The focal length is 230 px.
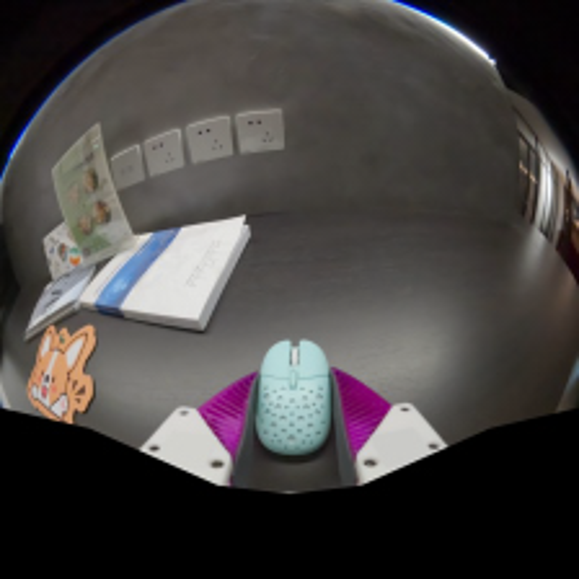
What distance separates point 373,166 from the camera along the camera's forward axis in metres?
0.42

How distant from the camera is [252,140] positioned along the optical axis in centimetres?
36.4

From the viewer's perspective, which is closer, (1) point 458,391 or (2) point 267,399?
(2) point 267,399

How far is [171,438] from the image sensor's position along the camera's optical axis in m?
0.07

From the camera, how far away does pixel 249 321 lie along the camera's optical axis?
10.06 inches

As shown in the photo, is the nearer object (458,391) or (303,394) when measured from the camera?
(303,394)

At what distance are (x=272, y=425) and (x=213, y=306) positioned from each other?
7.19 inches

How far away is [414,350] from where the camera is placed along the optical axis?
208 mm

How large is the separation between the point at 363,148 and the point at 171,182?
41.0cm

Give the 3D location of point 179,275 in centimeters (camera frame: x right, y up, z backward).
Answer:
(-15.6, 1.9, -29.3)

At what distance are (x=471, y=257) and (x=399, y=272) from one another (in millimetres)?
201

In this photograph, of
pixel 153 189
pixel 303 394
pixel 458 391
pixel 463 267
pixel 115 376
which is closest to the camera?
pixel 303 394

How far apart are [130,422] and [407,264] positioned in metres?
0.42

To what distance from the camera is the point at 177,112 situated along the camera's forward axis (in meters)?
0.29

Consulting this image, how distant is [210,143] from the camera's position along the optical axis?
355mm

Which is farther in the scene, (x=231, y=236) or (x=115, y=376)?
(x=231, y=236)

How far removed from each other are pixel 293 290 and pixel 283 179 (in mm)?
265

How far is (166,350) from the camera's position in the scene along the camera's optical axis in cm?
22.7

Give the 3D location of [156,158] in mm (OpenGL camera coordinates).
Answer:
(-278, 270, -348)

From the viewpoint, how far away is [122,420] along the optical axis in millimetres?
153

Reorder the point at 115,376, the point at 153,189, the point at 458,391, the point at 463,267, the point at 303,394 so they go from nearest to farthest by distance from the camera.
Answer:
1. the point at 303,394
2. the point at 458,391
3. the point at 115,376
4. the point at 463,267
5. the point at 153,189

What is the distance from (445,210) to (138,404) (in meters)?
0.76

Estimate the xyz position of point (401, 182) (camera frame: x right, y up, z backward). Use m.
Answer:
(0.263, 0.251, -0.442)
